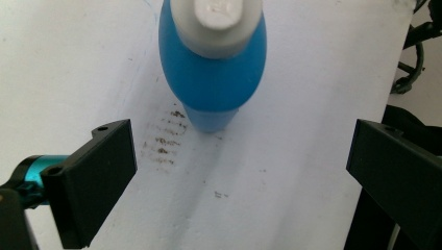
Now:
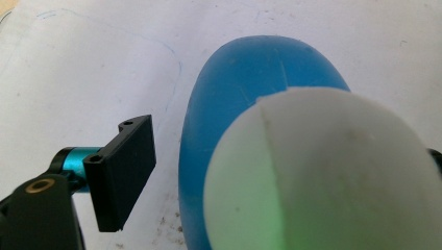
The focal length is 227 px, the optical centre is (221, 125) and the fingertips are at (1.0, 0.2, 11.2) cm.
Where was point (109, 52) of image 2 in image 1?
[90, 3]
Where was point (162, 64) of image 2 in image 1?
[139, 15]
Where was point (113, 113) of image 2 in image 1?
[97, 57]
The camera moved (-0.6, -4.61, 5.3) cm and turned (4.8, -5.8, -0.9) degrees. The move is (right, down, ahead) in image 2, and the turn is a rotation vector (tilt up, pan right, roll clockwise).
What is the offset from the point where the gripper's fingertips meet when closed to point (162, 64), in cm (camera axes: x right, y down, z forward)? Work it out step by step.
In image 1: (139, 15)
Lens distortion: small
Corrected for the turn = (139, 15) rotated by (-4.8, 5.8, 0.9) degrees = (168, 39)
Shift in y = 39 - 64 = -25 px
Pixels from centre = 39 - 125 = -86 px
Depth = (focal length * move down - pixels from centre * move ahead) / shift = (227 * (-4.61) - (-86) * 5.3) / (-25) = (-1046.47 - (-455.8)) / (-25) = -590.67 / (-25) = 23.6 cm
Right of the camera = (x - centre x) * depth / focal length = (162 - 221) * 23.6 / 227 = -6.1 cm
Down from the camera = (y - centre y) * depth / focal length = (64 - 125) * 23.6 / 227 = -6.3 cm
Offset = (right, down, depth) - fingertips = (-6.1, -6.3, 23.6) - (1.0, 0.2, 11.2) = (-7.1, -6.5, 12.4) cm
Is that point where the fingertips would close? no
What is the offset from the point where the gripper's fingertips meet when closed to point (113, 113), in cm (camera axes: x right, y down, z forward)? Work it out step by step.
In image 1: (97, 57)
Lens distortion: small
Corrected for the turn = (97, 57) rotated by (-4.8, 5.8, 0.9) degrees = (128, 78)
Shift in y = 78 - 113 = -35 px
Pixels from centre = 78 - 125 = -47 px
Depth = (focal length * move down - pixels from centre * move ahead) / shift = (227 * (-4.61) - (-47) * 5.3) / (-35) = (-1046.47 - (-249.1)) / (-35) = -797.37 / (-35) = 22.8 cm
Right of the camera = (x - centre x) * depth / focal length = (113 - 221) * 22.8 / 227 = -10.8 cm
Down from the camera = (y - centre y) * depth / focal length = (113 - 125) * 22.8 / 227 = -1.2 cm
Offset = (right, down, depth) - fingertips = (-10.8, -1.2, 22.8) - (1.0, 0.2, 11.2) = (-11.8, -1.4, 11.6) cm
Is that point where the fingertips would close? no
